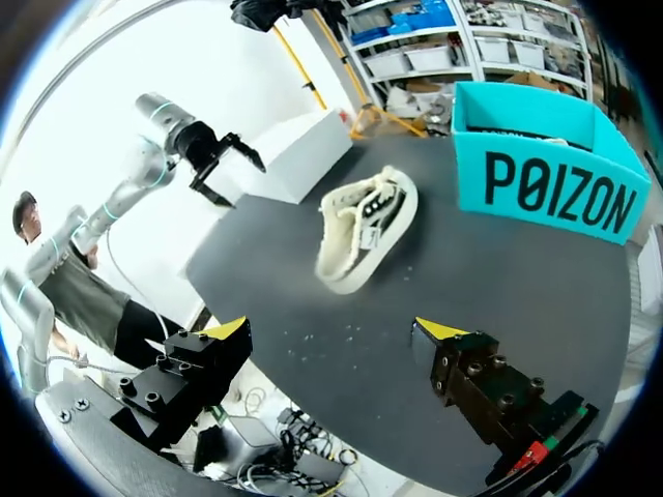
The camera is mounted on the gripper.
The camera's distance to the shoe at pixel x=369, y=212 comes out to 319 mm.
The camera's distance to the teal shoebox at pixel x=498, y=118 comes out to 342 mm.
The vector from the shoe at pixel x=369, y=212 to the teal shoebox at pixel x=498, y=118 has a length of 428 mm.
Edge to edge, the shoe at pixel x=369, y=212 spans 137 mm.
